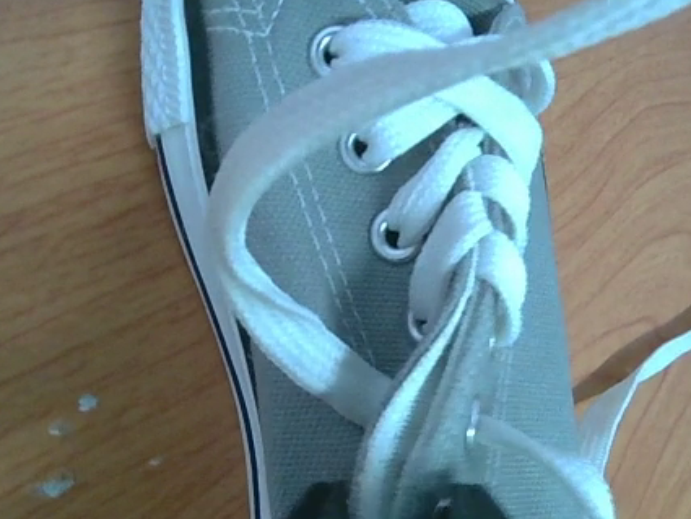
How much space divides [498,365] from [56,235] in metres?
0.086

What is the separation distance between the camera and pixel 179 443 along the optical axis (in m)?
0.126

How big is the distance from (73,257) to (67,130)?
2.5 cm

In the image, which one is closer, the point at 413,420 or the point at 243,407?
the point at 413,420

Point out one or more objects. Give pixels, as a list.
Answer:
- white lace strand (342, 375)

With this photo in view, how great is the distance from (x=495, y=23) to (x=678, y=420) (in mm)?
144

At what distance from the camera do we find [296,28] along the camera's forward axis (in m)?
0.108

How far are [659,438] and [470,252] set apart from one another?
0.450 feet

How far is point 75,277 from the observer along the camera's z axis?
124 mm

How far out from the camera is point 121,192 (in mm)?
132

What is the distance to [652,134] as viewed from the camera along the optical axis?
21.8cm

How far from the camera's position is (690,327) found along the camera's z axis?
0.678ft

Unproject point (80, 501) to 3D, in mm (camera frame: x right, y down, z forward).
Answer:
(-48, 44, 116)

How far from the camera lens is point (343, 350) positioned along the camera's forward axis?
93 millimetres

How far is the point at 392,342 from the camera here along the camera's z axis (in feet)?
0.321

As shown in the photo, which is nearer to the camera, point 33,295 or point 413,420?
point 413,420

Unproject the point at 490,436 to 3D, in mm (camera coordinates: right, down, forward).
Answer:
(21, 26, 90)

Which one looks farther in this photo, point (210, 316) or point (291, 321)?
point (210, 316)
